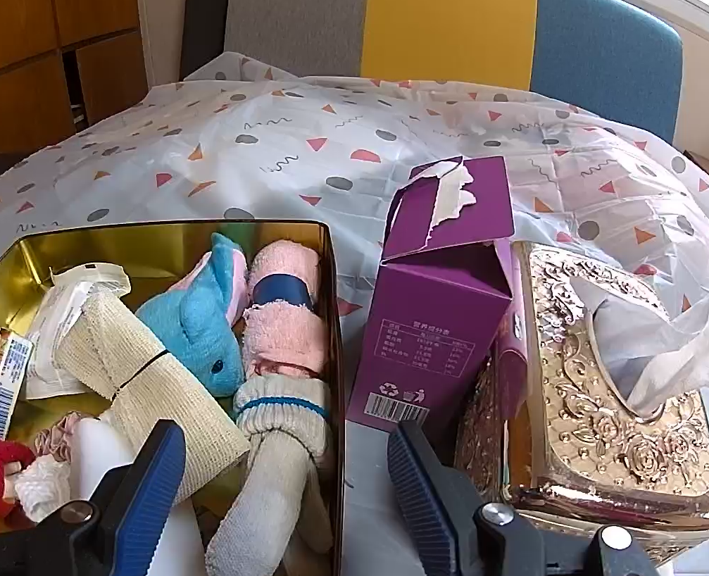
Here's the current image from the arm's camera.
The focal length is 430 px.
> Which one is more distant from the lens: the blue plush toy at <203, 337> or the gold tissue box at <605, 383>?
blue plush toy
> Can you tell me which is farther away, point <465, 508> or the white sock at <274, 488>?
white sock at <274, 488>
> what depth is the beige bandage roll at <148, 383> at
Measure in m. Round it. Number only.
0.18
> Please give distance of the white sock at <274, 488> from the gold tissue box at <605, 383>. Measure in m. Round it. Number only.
0.15
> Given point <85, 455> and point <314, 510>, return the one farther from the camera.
point <314, 510>
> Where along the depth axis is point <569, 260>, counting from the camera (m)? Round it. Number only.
0.23
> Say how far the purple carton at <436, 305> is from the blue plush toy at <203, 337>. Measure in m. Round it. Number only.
0.11
